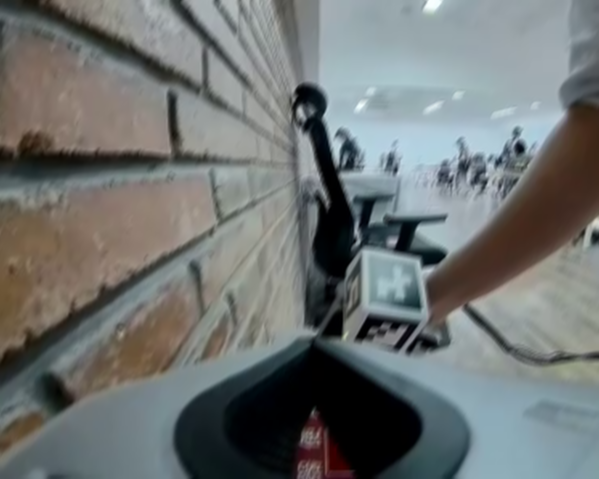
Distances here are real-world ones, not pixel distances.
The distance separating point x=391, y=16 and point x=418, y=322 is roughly 4.13 metres.
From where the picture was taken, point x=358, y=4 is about 2.36 metres away.
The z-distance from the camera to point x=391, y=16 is 2.52 metres.
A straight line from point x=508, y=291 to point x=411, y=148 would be 3.80 metres long.
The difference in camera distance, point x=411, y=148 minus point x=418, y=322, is 4.16 metres.
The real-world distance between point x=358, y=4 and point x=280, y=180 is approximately 3.57 metres.
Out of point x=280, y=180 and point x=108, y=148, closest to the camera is point x=108, y=148.
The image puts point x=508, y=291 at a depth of 1.35 metres.
